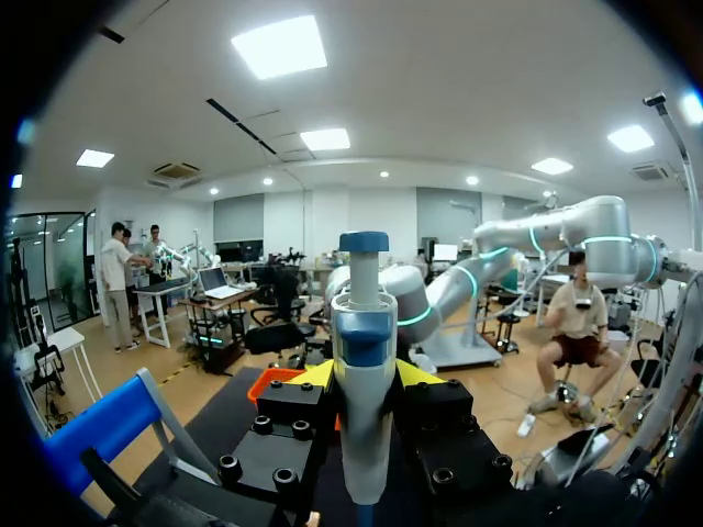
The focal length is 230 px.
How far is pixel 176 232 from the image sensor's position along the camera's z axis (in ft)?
13.29

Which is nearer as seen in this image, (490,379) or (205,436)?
(205,436)

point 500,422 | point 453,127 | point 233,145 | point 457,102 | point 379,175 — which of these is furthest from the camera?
point 379,175

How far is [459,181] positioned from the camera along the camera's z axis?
4.45 m

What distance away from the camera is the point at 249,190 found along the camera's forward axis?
478.9cm

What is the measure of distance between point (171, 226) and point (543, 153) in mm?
7202

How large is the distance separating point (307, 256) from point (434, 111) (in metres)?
4.13

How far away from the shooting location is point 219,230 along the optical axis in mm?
5421

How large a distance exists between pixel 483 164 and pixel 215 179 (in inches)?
191.74

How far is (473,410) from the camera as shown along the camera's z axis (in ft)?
4.61

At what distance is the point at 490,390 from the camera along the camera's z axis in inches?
63.49

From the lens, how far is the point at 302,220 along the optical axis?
5317 mm

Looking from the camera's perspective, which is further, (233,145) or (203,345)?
(233,145)

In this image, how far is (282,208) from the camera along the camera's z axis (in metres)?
5.30

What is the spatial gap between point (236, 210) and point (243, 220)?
1.167 ft

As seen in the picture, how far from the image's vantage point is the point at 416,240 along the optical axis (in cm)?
526.5

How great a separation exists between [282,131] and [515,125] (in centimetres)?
283.4

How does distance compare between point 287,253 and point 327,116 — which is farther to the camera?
point 287,253

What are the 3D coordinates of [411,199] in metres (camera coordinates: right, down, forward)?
(1.127, -1.744, 5.133)

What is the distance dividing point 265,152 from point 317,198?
2132 millimetres

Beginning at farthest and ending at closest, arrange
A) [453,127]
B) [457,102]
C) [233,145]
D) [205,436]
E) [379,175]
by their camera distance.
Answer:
[379,175] > [233,145] > [453,127] > [457,102] > [205,436]

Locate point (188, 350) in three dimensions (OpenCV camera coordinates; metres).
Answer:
(-2.112, 0.925, 2.138)

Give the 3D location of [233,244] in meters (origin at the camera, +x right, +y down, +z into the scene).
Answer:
(-3.416, -0.802, 5.471)
